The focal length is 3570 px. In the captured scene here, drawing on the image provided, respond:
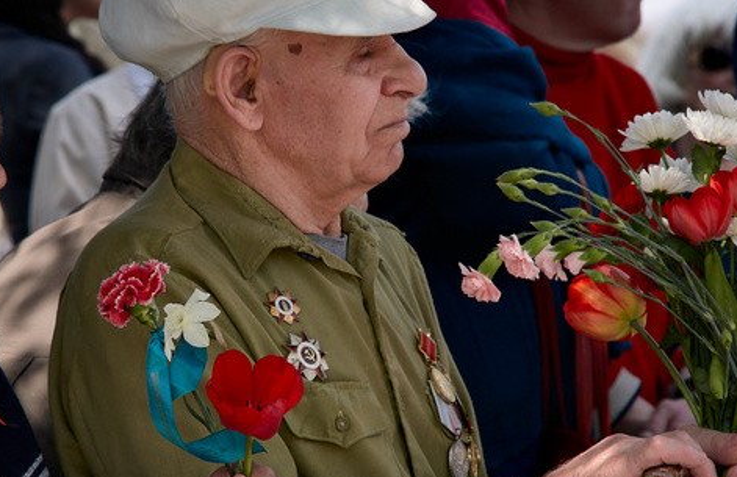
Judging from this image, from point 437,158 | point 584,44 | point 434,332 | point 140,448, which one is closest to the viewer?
point 140,448

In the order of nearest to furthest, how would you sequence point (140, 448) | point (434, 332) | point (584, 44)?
point (140, 448)
point (434, 332)
point (584, 44)

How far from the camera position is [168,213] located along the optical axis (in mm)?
6309

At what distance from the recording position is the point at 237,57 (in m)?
6.32

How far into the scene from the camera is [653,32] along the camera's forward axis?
43.9 ft

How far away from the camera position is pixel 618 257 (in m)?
6.01

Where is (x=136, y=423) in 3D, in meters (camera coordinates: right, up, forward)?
(-0.38, -0.30, 5.85)

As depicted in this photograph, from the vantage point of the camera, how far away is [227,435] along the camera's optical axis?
189 inches

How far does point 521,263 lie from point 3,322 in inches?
65.9

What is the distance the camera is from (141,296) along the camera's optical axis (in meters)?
4.78

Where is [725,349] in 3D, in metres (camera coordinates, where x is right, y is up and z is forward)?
(0.59, -0.19, 5.96)

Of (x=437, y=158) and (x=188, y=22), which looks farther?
(x=437, y=158)

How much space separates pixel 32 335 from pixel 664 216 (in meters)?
1.66

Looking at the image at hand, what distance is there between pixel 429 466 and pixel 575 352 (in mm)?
1830

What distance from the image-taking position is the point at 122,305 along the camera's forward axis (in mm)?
4800

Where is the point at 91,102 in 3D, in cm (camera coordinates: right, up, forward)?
(-79, 39, 1020)

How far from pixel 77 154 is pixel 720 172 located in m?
4.39

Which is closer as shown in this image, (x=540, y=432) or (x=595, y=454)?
(x=595, y=454)

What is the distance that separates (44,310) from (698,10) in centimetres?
601

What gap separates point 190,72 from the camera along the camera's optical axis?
254 inches

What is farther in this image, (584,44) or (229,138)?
(584,44)

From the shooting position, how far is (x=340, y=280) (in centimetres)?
642

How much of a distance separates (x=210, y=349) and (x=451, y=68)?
257 centimetres
